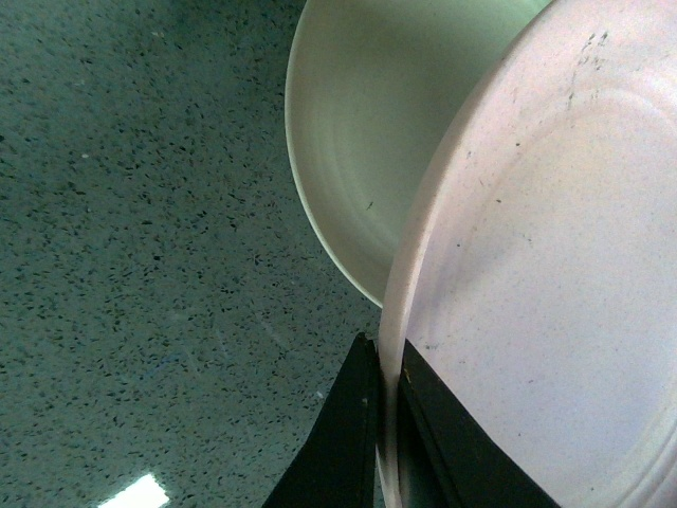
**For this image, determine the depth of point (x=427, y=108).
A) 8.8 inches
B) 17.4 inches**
A

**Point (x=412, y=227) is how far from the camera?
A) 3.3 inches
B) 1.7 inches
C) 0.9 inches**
A

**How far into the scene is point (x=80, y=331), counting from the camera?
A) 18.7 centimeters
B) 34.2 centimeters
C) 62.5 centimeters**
A

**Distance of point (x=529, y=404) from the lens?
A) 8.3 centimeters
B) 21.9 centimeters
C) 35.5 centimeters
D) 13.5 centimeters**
D

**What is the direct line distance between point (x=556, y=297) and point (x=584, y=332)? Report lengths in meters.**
0.021 meters.

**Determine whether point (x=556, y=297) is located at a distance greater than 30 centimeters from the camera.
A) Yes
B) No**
B

